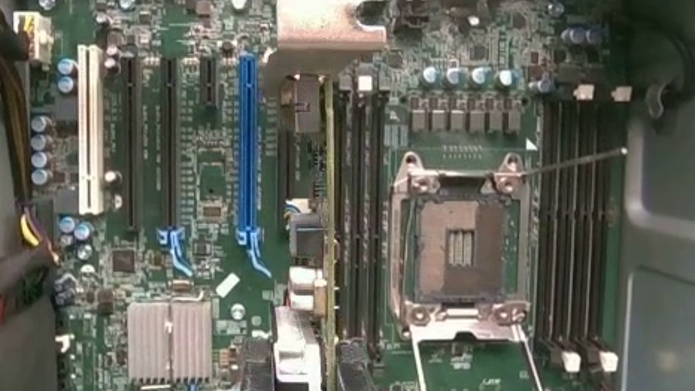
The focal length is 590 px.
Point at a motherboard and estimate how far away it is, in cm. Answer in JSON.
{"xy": [178, 161], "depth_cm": 31.3}
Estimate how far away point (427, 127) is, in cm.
31.5
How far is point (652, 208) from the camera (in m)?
0.305
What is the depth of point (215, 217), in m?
0.315
